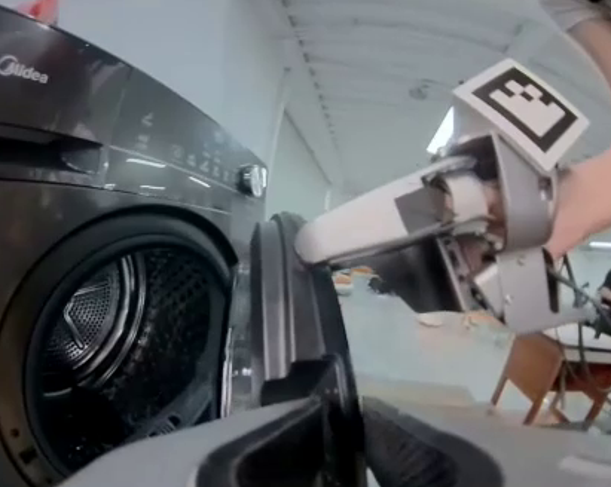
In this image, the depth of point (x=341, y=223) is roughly 0.12 m.
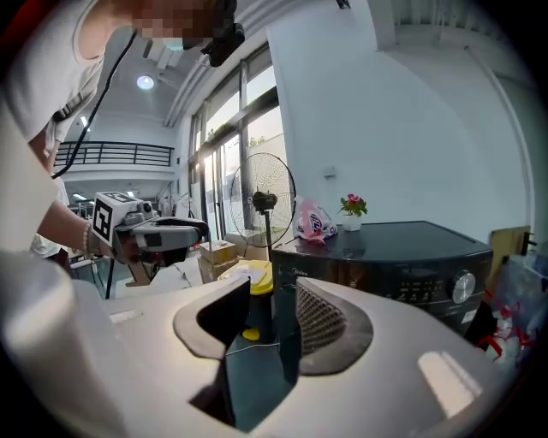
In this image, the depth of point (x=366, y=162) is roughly 0.73 m.
